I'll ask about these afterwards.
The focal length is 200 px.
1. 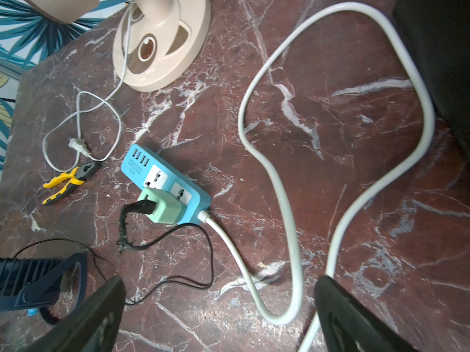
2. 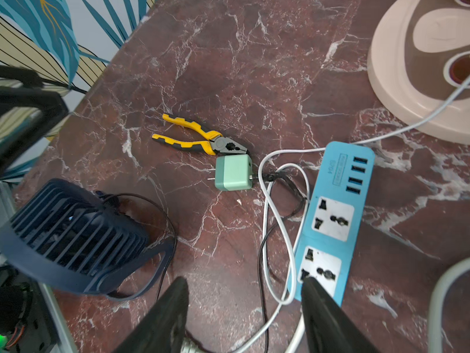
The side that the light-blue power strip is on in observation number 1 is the left.
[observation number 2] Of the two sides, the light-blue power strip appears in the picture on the right.
